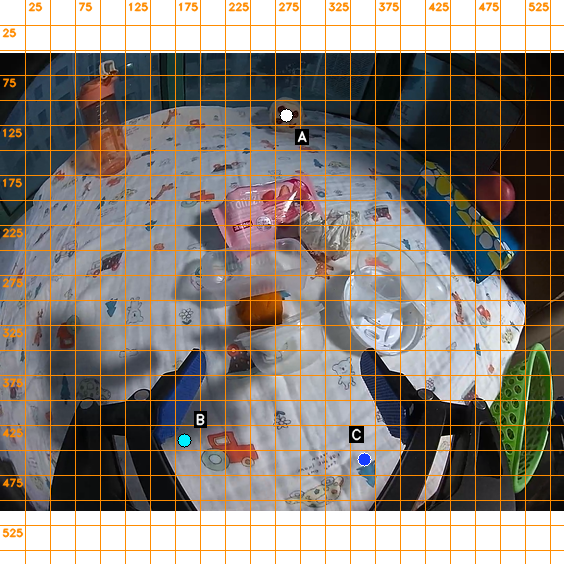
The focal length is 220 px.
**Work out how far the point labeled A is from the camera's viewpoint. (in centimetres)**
I'd say 33.8 cm.

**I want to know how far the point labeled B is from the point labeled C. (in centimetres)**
Just about 14.9 cm.

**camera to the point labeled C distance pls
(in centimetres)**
Depth: 13.4 cm.

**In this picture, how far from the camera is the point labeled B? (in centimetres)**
Somewhere near 12.8 cm.

